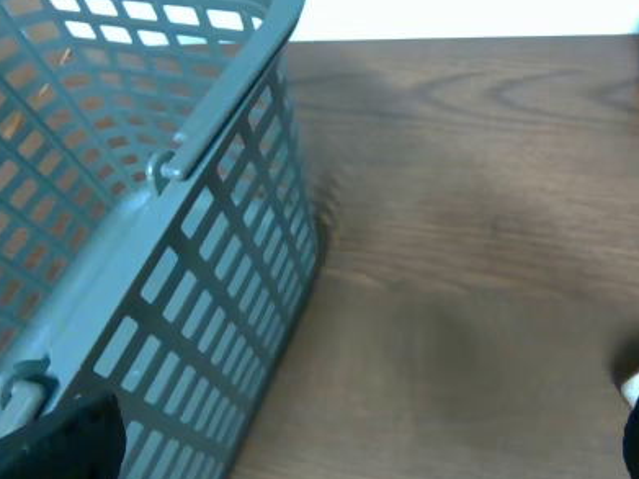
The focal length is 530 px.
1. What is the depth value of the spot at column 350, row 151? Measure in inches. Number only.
22.9
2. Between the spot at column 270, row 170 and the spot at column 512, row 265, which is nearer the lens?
spot at column 270, row 170
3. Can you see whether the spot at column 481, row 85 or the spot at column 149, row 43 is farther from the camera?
spot at column 481, row 85
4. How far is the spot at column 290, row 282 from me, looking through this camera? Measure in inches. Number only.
16.4
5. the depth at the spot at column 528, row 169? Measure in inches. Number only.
20.3
